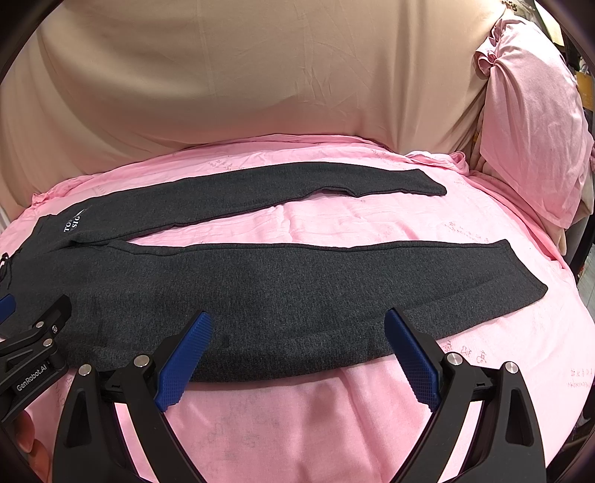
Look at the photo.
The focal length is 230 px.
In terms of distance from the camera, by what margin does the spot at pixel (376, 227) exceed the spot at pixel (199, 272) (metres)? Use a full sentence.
With the spot at pixel (199, 272) set to zero depth, the spot at pixel (376, 227) sits at 0.081 meters.
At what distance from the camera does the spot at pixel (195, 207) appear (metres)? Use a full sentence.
The distance between the lens and the spot at pixel (195, 207) is 0.302 meters.
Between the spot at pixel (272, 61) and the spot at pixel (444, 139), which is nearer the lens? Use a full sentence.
Comparing the spot at pixel (444, 139) with the spot at pixel (272, 61), the nearer to the camera is the spot at pixel (272, 61).
